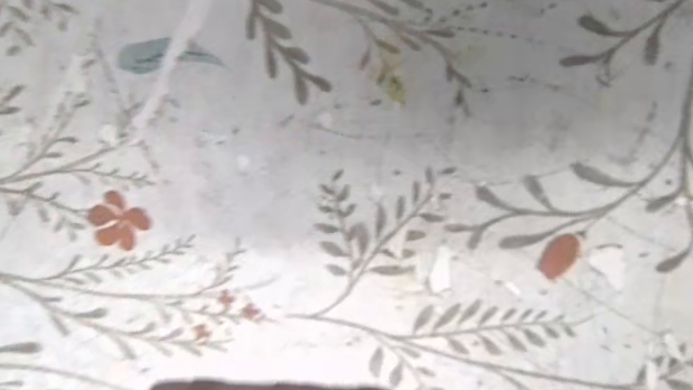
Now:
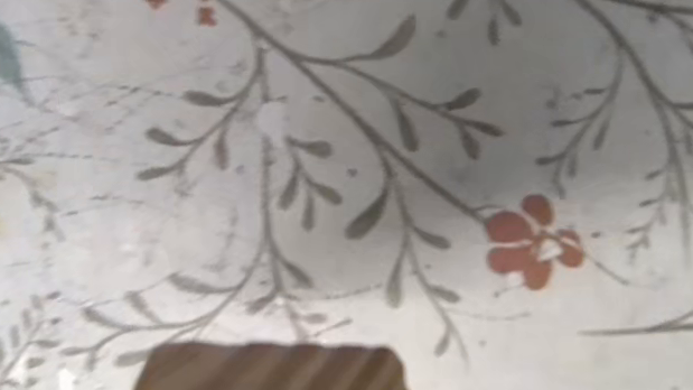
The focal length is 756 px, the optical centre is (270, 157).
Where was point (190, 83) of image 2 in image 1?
out of view
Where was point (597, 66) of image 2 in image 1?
out of view
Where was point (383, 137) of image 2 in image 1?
out of view
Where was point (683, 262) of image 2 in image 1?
out of view
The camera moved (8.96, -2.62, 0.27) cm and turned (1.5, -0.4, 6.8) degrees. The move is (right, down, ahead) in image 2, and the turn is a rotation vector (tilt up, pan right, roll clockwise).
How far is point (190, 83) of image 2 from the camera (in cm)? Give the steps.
In image 1: out of view, so can't triangulate
Depth ≈ 15.6 cm
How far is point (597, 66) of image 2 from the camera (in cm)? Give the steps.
In image 1: out of view, so can't triangulate
Depth ≈ 14.7 cm
